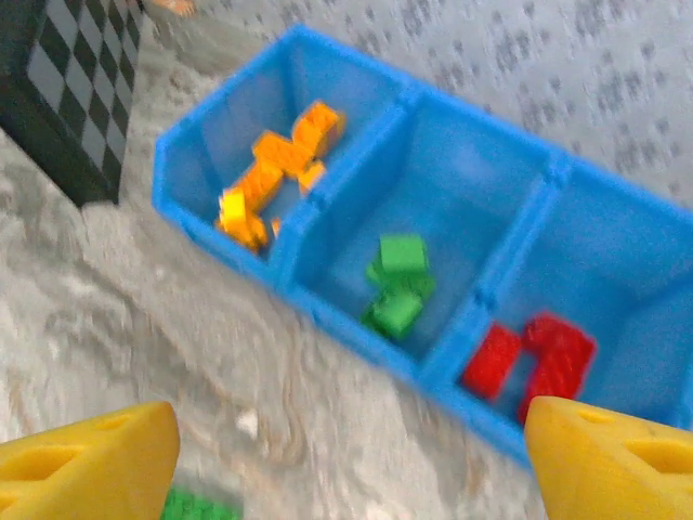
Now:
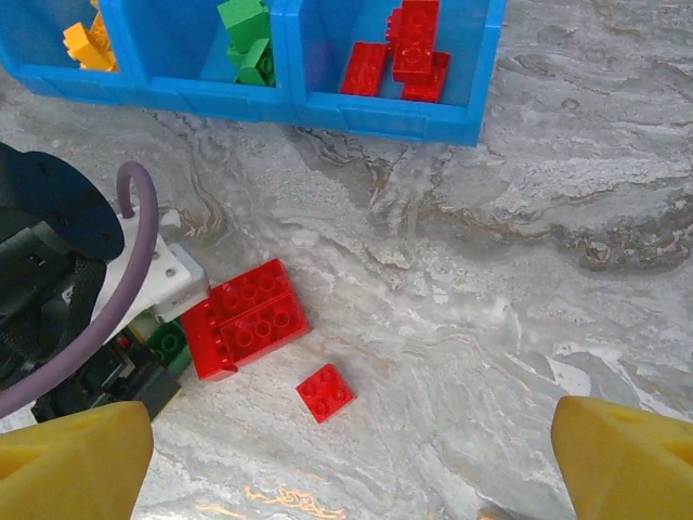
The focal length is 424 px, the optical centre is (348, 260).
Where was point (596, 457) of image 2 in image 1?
on the gripper
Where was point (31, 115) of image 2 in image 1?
[147, 228]
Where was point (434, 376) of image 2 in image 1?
out of view
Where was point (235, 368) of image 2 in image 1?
out of view
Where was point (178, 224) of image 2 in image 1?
[253, 430]
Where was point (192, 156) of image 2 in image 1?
[292, 358]
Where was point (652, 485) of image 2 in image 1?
on the gripper
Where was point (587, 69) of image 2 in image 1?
out of view
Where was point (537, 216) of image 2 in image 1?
out of view
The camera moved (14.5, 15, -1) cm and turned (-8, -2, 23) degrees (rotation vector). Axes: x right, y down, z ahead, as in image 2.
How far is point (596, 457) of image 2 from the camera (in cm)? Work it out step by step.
In image 1: it moves with the camera, so can't triangulate
Depth by eye ≈ 7.9 cm
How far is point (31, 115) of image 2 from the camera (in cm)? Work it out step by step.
In image 1: (147, 228)
Lens distortion: small
Without the rotation = (147, 228) rotated by (8, 2, -23) degrees = (155, 248)
Shift in y = 248 − 115 = 133 px
Pixels from centre = 248 − 260 = -12 px
Depth = (focal length × move down − pixels from centre × move ahead) / shift = (424 × 15 − (-12) × (-1)) / 133 = (6360 − 12) / 133 = 6348 / 133 = 47.7 cm
